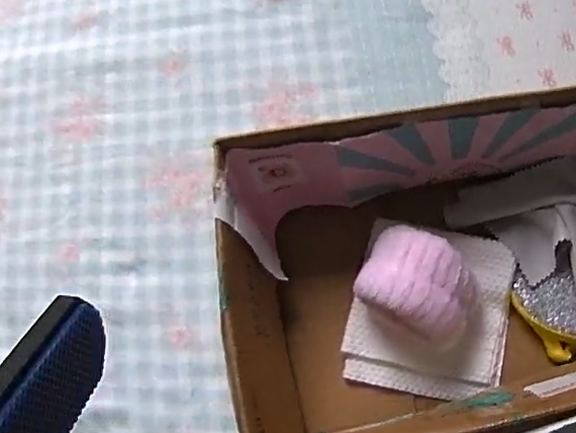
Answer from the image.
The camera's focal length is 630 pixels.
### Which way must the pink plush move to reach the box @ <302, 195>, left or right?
left

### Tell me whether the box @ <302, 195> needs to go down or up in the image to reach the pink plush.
down

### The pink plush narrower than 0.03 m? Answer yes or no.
no

